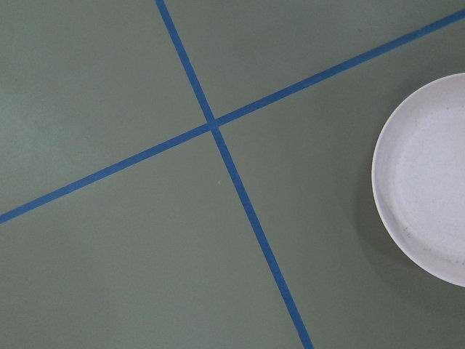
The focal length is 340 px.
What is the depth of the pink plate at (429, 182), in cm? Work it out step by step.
Actual size ≈ 18.7 cm
Opposite edges: (418, 89), (418, 265)
Size in pixels = 265 − 89 = 176 px
Distance = focal length × actual size / size in pixels = 340 × 18.7 / 176 = 36.1 cm
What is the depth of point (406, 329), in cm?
36.9
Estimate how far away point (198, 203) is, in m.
0.397
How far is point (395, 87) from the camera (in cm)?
39.4
